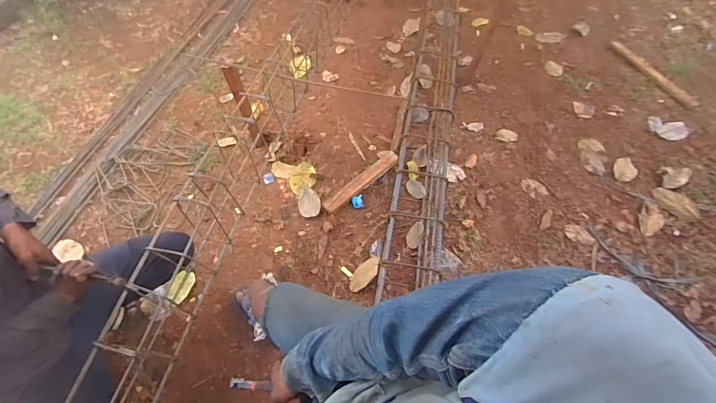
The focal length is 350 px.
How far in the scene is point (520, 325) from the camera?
20.4 cm

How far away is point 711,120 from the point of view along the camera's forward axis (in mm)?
1840

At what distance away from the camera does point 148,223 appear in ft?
4.748

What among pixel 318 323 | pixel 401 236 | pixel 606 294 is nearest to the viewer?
pixel 606 294

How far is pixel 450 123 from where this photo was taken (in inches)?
67.21

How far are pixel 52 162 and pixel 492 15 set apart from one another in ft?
7.959

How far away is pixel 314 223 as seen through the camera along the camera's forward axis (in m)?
1.438

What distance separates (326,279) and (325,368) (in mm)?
793

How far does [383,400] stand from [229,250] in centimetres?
103.7

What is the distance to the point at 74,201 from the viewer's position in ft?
5.077

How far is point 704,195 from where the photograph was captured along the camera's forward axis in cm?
150.4

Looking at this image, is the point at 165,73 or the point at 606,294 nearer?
the point at 606,294

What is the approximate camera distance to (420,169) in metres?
1.539

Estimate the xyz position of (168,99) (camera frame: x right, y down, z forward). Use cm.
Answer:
(-101.4, -54.8, 189.5)

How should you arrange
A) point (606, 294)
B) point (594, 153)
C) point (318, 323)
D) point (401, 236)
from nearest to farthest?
point (606, 294)
point (318, 323)
point (401, 236)
point (594, 153)

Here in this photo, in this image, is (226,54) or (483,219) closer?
(483,219)

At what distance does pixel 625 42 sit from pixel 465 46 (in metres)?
0.961

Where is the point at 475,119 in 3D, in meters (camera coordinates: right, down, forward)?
(0.582, -0.406, 1.752)

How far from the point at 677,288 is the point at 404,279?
1003 millimetres

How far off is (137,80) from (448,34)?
5.850 ft

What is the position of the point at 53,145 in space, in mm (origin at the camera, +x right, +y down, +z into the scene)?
(-1507, -278, 1750)

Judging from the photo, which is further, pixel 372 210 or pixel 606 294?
pixel 372 210

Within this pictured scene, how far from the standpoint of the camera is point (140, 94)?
6.428 ft
